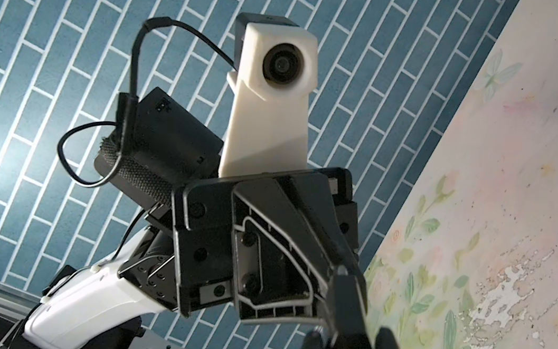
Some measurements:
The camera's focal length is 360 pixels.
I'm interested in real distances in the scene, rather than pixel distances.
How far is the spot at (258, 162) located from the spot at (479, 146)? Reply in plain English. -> ~19.2 inches
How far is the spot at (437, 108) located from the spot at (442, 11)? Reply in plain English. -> ~7.3 inches
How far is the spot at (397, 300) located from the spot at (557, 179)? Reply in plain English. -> ~12.4 inches
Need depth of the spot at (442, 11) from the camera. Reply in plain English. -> The depth is 25.8 inches.
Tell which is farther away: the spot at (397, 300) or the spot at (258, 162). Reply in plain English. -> Probably the spot at (397, 300).
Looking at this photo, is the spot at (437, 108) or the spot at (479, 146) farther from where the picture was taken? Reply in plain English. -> The spot at (437, 108), I'd say.
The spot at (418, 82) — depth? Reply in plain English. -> Close to 27.3 inches.
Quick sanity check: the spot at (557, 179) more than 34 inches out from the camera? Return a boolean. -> False
